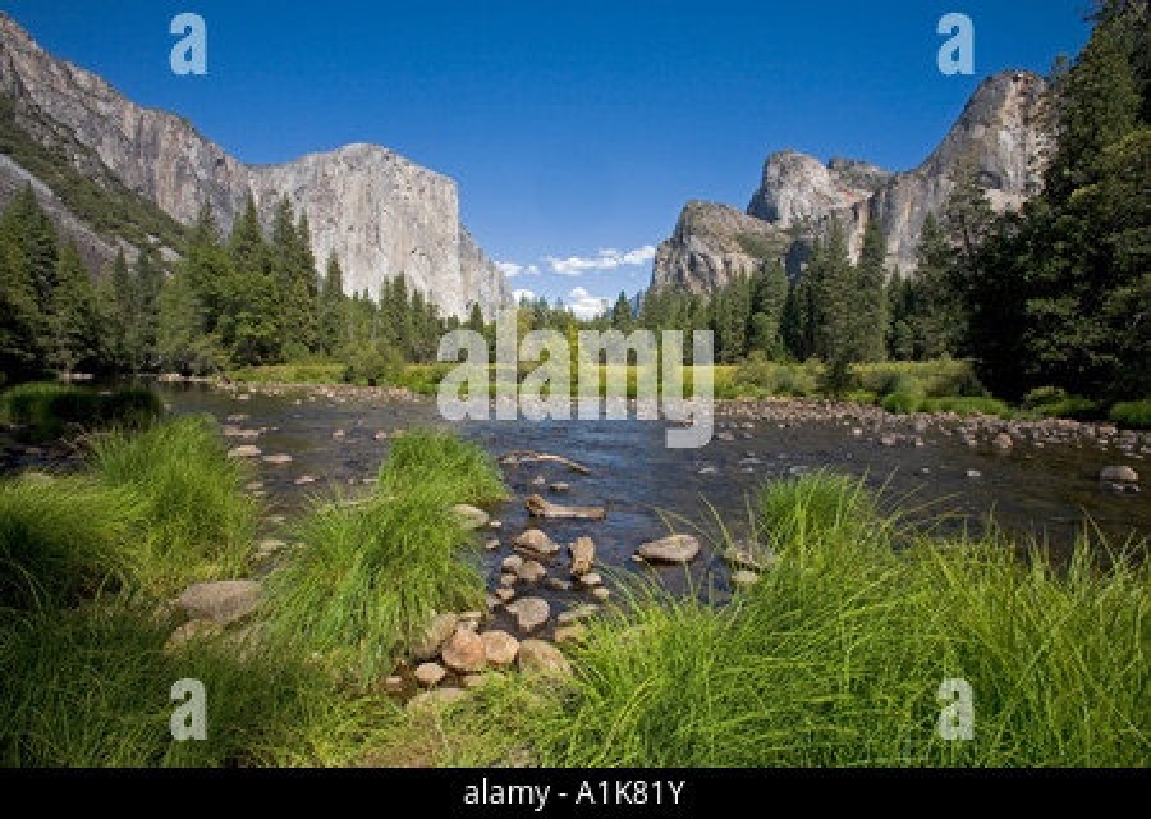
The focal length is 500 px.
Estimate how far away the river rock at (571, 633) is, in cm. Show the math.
Edges: (554, 632), (589, 634)
Actual span ≈ 25.4 cm
Span in the image = sqrt((589 - 554)^2 + (634 - 632)^2) = 35 px
Distance from the camera = focal length * actual span / span in the image = 500 * 25.4 / 35 = 362.9 cm
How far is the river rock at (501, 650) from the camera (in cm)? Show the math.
Edges: (483, 644), (520, 644)
Actual span ≈ 24.5 cm
Span in the image = 520 - 483 = 37 px
Distance from the camera = focal length * actual span / span in the image = 500 * 24.5 / 37 = 331.1 cm
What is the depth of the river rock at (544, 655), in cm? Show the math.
Edges: (517, 658), (572, 668)
Actual span ≈ 35.4 cm
Span in the image = sqrt((572 - 517)^2 + (668 - 658)^2) = 56 px
Distance from the camera = focal length * actual span / span in the image = 500 * 35.4 / 56 = 316.1 cm
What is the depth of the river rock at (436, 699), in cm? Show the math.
Edges: (405, 705), (468, 692)
Actual span ≈ 33.8 cm
Span in the image = sqrt((468 - 405)^2 + (705 - 692)^2) = 64 px
Distance from the camera = focal length * actual span / span in the image = 500 * 33.8 / 64 = 264.1 cm
